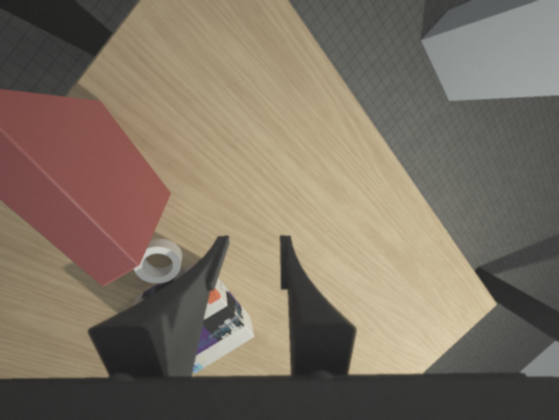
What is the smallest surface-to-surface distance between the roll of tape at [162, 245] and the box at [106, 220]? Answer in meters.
About 0.044 meters
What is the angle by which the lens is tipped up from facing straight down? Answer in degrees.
About 27 deg
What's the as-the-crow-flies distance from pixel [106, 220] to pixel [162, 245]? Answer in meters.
About 0.143 meters
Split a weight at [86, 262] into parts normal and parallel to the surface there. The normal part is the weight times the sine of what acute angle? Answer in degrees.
About 90 deg
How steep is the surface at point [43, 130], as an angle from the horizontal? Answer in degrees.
About 90 deg
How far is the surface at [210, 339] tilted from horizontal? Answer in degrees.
About 0 deg
